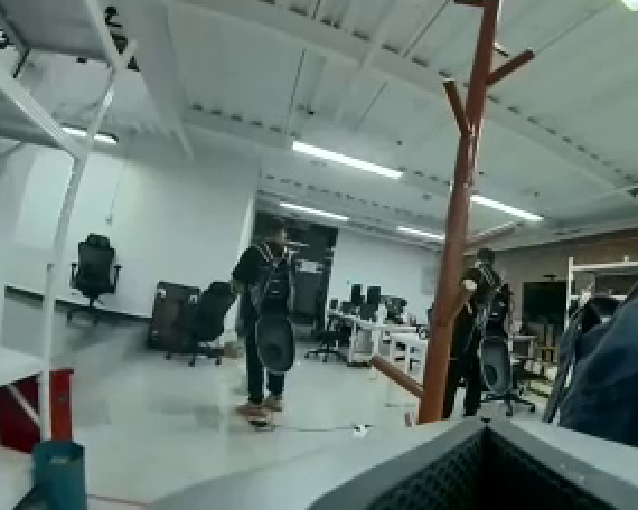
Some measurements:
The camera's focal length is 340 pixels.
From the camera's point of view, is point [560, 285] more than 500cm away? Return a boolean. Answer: False
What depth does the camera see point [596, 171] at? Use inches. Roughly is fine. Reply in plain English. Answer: The distance between the lens and point [596, 171] is 101in.
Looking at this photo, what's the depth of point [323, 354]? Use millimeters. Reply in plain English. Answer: The distance between the lens and point [323, 354] is 5221mm.
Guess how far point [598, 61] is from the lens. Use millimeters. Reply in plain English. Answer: The range from the camera to point [598, 61] is 1538mm.
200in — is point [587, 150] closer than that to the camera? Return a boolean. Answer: True
